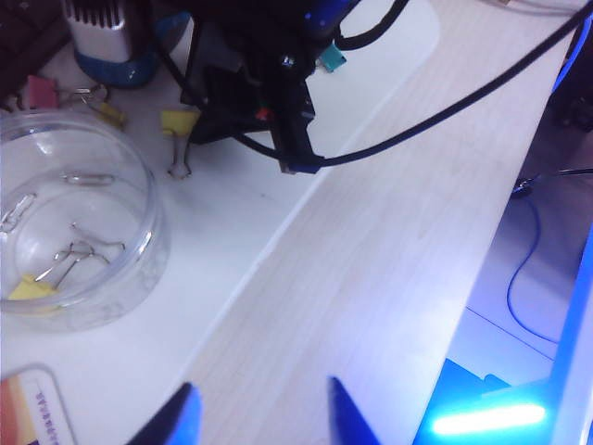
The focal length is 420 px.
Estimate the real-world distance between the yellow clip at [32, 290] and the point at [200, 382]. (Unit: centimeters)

Estimated: 12.0 cm.

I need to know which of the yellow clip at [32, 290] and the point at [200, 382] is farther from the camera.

The point at [200, 382] is the farther one.

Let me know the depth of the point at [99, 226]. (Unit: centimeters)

Its depth is about 25.6 cm.

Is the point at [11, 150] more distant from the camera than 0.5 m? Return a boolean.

False

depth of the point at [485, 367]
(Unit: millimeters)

The depth is 1210 mm.

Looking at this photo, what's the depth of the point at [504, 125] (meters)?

Approximately 0.422 m.

